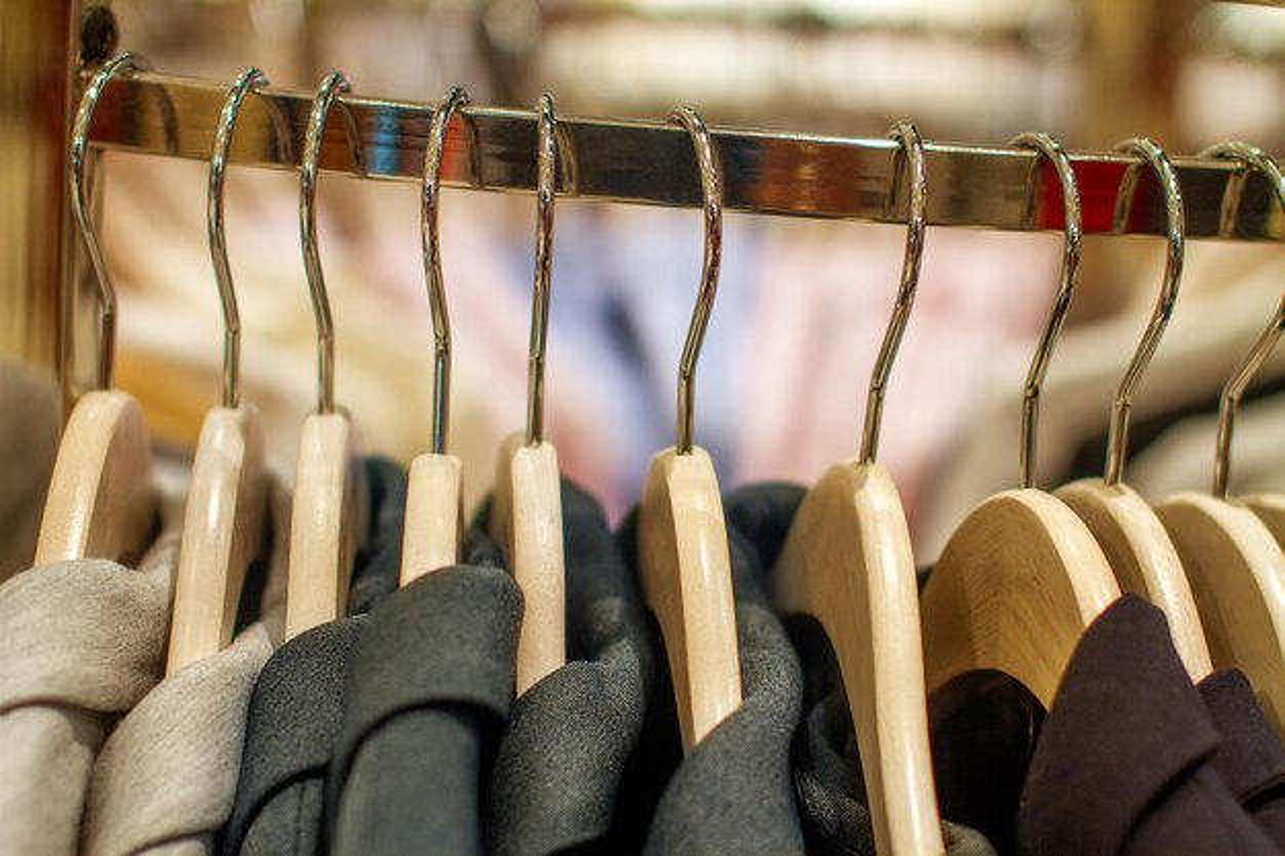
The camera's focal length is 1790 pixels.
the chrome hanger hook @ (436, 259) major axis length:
102 millimeters
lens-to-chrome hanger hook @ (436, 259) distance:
517 millimeters
